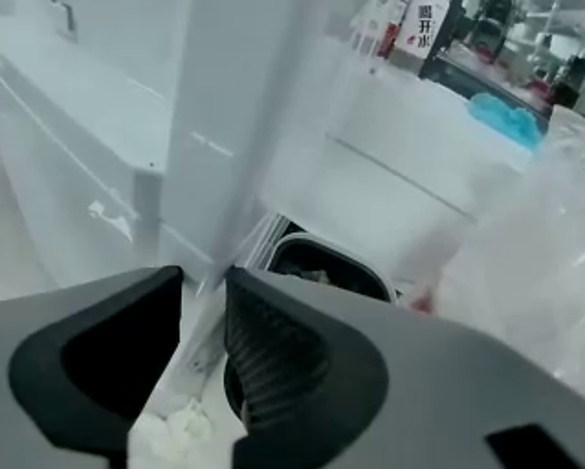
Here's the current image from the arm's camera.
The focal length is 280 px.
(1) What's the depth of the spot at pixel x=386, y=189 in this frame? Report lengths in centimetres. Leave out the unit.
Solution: 44.5
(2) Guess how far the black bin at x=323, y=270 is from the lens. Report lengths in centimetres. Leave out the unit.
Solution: 42.3
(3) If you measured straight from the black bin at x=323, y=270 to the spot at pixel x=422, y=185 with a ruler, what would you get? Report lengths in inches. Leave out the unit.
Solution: 7.4
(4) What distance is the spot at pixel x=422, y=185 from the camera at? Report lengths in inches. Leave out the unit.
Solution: 16.5
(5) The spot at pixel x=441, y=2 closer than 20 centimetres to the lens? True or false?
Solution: False.
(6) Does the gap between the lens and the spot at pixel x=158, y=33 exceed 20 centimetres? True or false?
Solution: False.
